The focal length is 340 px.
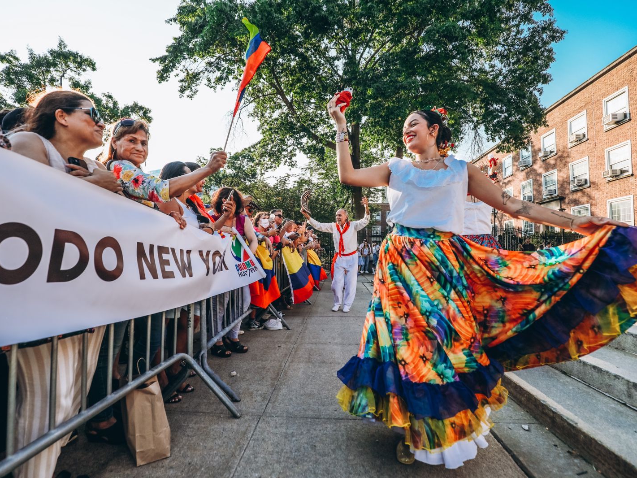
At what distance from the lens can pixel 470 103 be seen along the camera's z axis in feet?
46.0

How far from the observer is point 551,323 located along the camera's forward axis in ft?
6.94

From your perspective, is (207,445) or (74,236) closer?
(74,236)

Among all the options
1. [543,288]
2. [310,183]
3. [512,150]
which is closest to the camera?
[543,288]

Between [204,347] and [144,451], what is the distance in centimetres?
97

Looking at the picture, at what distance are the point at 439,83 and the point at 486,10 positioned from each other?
2478 millimetres

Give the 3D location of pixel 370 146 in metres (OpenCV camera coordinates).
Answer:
(2.90, -5.24, 19.18)

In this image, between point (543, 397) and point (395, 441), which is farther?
point (543, 397)

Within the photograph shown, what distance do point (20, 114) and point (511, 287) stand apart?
3.87 m

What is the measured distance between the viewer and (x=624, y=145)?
58.2ft

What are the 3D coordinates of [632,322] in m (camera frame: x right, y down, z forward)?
(1.75, 0.46, 1.94)

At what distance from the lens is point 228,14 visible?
11.4 metres

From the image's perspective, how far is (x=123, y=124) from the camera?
2.48 meters

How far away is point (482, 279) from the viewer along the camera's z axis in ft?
7.27

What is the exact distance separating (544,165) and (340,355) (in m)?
25.9

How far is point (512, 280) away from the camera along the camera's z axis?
2.16 meters

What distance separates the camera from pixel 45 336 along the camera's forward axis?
1.27 m

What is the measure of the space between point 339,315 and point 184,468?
4.62 m

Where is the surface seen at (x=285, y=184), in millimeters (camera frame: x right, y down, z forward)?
(-2049, -3338, 20770)

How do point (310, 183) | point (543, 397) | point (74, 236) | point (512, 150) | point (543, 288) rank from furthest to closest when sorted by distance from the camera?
point (310, 183) > point (512, 150) > point (543, 397) > point (543, 288) > point (74, 236)

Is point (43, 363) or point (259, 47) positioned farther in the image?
point (259, 47)

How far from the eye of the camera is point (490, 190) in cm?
237

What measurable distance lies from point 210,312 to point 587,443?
2.83 m
